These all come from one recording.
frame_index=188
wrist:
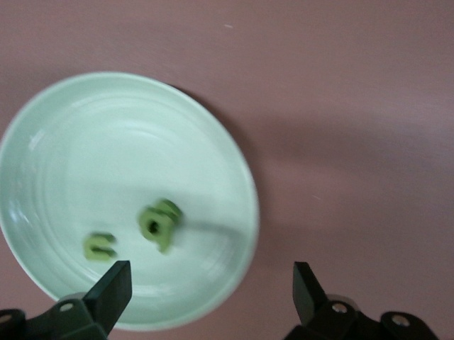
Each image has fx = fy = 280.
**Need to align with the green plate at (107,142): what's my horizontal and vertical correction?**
left: 8.3 centimetres / up: 8.2 centimetres

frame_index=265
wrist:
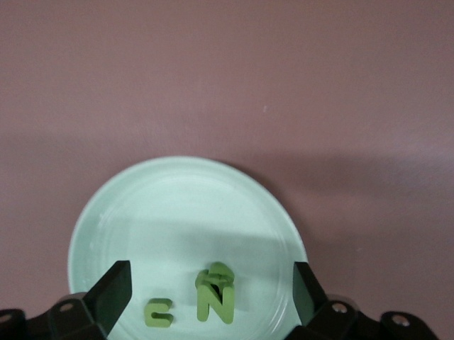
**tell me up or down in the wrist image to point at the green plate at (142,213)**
up

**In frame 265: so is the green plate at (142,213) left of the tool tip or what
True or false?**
true

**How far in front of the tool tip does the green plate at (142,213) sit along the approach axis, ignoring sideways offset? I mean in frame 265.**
~7.9 centimetres

